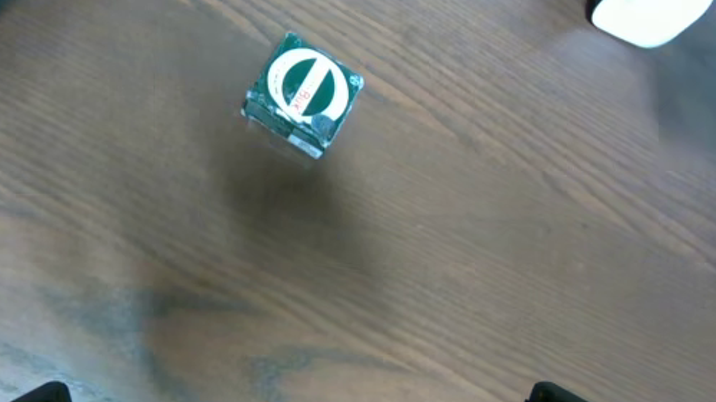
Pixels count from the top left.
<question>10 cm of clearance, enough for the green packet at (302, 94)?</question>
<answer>yes</answer>
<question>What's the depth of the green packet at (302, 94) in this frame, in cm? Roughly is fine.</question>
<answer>Maybe 30 cm.</answer>
